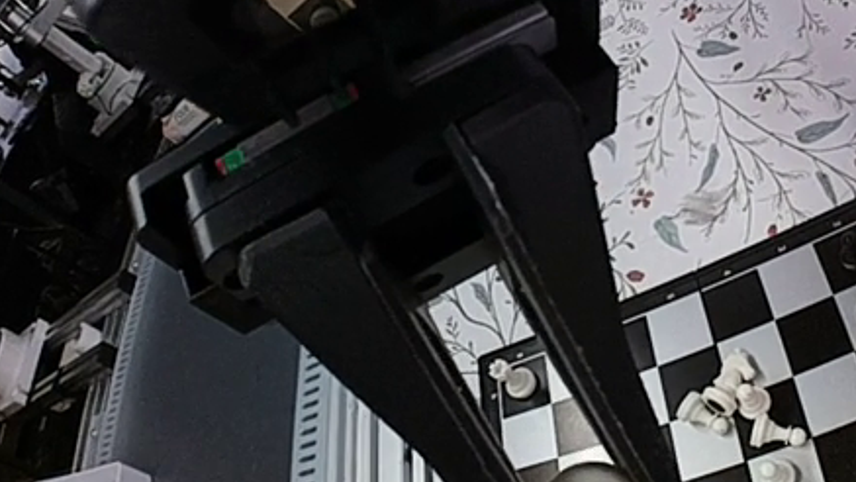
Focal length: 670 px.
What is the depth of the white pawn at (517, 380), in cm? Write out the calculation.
Actual size ≈ 2.7 cm
Endpoints: (497, 360), (532, 395)
Size in the image = sqrt((532 - 497)^2 + (395 - 360)^2) = 49 px
Depth = focal length * actual size / size in the image = 670 * 2.7 / 49 = 36.9 cm
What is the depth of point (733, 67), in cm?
42.8
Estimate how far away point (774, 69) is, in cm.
40.8
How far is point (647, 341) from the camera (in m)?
0.340
